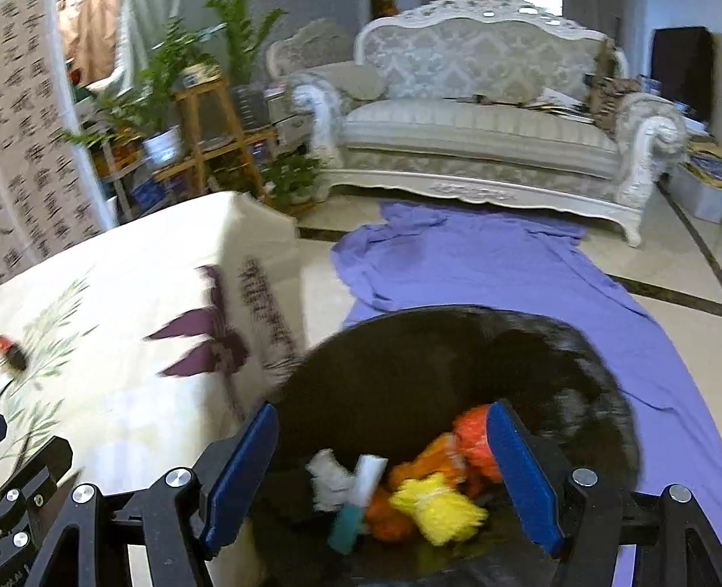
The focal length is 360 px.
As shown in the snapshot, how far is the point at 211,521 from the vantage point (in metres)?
0.062

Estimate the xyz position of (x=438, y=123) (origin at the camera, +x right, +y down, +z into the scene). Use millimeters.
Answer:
(320, -736, 1394)

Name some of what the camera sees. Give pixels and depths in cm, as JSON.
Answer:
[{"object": "trash bin", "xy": [573, 358], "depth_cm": 24.4}]

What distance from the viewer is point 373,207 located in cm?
175.6

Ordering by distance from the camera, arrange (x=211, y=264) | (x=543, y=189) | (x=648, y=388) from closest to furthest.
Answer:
(x=211, y=264), (x=648, y=388), (x=543, y=189)

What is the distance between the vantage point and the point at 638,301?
3.413 ft

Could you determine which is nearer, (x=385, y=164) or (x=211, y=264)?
(x=211, y=264)

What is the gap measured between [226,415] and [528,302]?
3.613ft

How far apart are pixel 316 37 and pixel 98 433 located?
3957mm

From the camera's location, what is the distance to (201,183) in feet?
4.287

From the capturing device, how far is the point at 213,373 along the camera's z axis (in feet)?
0.655

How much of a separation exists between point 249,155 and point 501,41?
1.541 m

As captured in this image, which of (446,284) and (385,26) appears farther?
(385,26)

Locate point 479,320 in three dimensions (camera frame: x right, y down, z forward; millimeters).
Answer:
(102, 22, 296)

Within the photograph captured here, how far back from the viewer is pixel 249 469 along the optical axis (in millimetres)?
87

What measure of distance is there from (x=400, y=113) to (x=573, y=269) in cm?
100.4

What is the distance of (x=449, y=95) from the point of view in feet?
5.929

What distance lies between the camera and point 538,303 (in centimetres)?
108.5
